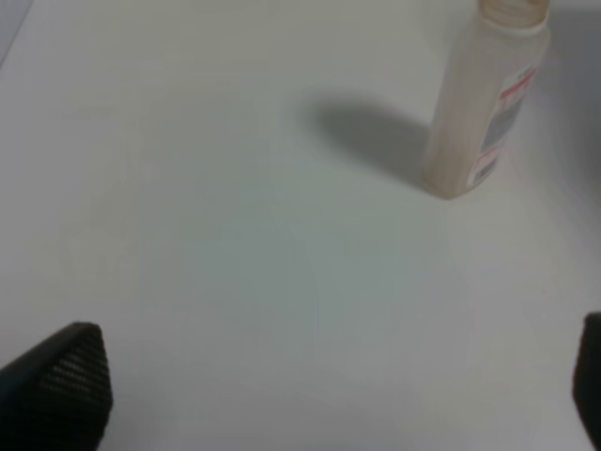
> Along the viewing direction, how far away is the spot at pixel (577, 280)?
a. 36.9 centimetres b. 64.2 centimetres
a
> Which is nearer in depth, the spot at pixel (273, 145) or the spot at pixel (332, 14)?
a. the spot at pixel (332, 14) b. the spot at pixel (273, 145)
b
> When you look at this photo, can you tell me which of the two, the spot at pixel (545, 80) or the spot at pixel (234, 177), is positioned farther away from the camera that took it?
a. the spot at pixel (234, 177) b. the spot at pixel (545, 80)
b
